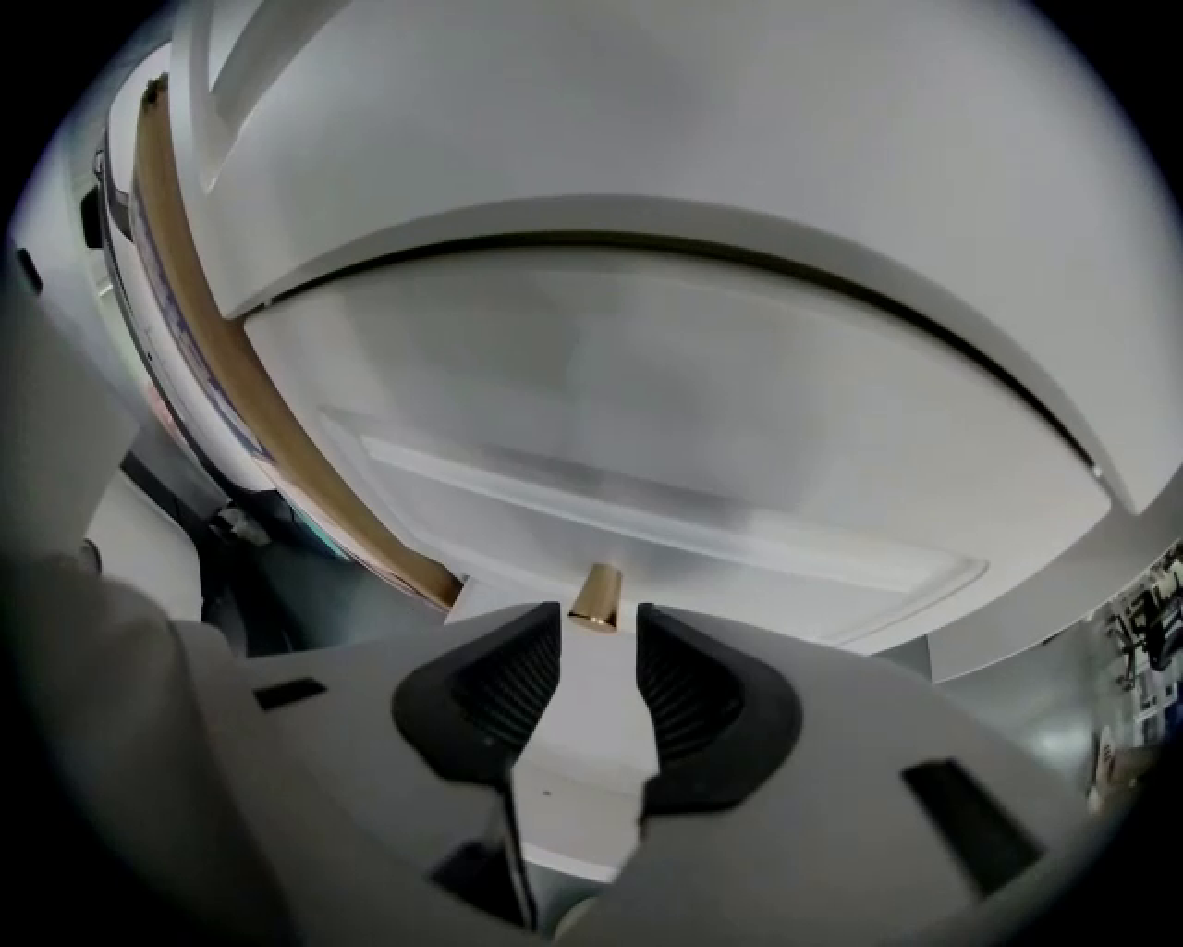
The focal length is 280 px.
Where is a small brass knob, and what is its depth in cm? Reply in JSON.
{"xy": [597, 594], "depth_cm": 11.4}
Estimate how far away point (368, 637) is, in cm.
41.0
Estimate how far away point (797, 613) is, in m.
0.113
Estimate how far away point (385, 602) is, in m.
0.451
